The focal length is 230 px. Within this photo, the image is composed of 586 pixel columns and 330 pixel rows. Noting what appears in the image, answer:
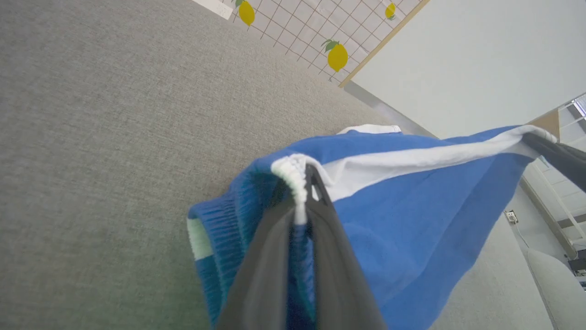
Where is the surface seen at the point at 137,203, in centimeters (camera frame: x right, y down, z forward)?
(-8.2, 2.5, 11.5)

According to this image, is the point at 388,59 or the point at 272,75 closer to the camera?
the point at 272,75

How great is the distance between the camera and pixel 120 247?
4.08 inches

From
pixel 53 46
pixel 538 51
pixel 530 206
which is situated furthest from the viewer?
pixel 530 206

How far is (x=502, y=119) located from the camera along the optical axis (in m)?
1.210

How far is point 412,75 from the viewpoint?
40.28 inches

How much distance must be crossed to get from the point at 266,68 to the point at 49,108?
0.182 m

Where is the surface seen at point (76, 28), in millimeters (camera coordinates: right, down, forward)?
(-148, -88, 144)

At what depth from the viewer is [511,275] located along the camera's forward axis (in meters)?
0.346

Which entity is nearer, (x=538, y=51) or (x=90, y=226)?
(x=90, y=226)

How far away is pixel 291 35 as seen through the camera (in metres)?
0.736

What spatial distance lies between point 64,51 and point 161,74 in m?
0.056

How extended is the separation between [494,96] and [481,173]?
125.5 cm

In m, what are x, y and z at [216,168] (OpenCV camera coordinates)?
(-0.051, 0.008, 0.149)

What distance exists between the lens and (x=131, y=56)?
0.514 ft

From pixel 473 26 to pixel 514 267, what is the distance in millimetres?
891

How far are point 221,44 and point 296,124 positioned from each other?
11.2cm

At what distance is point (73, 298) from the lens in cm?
8.7

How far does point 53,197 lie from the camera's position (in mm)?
98

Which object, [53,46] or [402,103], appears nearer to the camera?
[53,46]

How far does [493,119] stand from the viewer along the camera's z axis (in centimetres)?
121.3

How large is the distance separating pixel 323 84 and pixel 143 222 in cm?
26.4

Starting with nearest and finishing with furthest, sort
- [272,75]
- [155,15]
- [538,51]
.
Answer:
1. [155,15]
2. [272,75]
3. [538,51]
